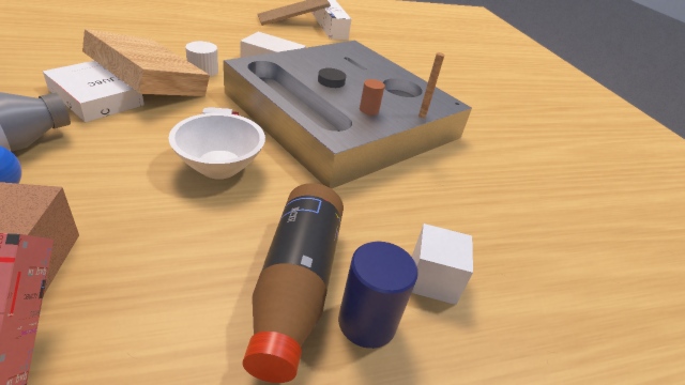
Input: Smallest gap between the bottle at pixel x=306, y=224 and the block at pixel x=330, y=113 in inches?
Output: 2.0
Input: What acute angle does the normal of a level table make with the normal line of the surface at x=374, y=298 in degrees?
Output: 90
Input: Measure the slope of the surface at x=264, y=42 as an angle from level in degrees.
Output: 1
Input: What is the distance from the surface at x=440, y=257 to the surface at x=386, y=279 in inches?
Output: 2.6
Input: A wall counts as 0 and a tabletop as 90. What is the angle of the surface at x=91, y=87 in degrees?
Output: 90
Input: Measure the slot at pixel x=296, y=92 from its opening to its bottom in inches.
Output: 0.8
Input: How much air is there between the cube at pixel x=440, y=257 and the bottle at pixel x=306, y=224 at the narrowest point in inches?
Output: 2.3
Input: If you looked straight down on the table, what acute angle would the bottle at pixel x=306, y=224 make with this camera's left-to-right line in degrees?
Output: 82
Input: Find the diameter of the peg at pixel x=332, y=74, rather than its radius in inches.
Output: 1.2
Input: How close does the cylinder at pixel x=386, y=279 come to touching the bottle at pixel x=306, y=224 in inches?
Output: 0.4
